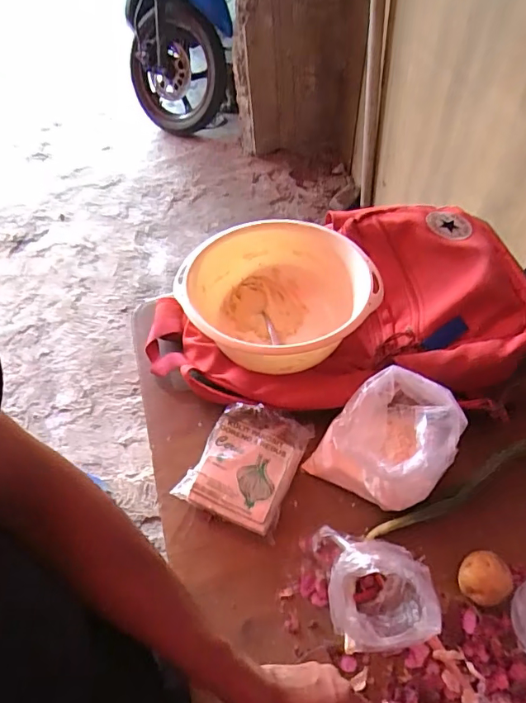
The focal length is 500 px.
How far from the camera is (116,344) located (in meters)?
1.680

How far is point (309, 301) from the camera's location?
0.756 metres

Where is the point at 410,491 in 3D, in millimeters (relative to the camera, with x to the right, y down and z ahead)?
(163, 155, 557)

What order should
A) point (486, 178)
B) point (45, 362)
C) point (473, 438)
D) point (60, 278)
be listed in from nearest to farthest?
point (473, 438) < point (486, 178) < point (45, 362) < point (60, 278)

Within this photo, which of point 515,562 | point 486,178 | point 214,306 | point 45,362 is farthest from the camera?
point 45,362

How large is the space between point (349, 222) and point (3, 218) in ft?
5.782

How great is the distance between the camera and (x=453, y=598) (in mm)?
551

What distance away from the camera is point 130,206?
2.047 metres

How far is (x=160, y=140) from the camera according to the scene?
2.256m

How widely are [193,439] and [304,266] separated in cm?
30.3

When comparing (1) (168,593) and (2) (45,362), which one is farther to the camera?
(2) (45,362)

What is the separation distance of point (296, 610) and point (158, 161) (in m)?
2.019

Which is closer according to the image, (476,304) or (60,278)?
(476,304)

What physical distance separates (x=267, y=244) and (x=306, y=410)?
0.274 m

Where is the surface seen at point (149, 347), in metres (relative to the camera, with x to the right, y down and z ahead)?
(-0.164, -0.006, 0.724)

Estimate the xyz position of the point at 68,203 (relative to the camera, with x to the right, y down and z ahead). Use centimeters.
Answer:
(-80.6, -61.2, 208.2)

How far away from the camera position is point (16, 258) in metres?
1.966

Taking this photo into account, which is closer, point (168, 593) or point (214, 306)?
point (168, 593)

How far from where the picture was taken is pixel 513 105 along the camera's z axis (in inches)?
42.20

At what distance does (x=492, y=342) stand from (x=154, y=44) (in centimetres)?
219.2

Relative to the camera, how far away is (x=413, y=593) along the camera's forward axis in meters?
0.534

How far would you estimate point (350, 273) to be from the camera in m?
0.695

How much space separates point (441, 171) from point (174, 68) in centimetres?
133.3
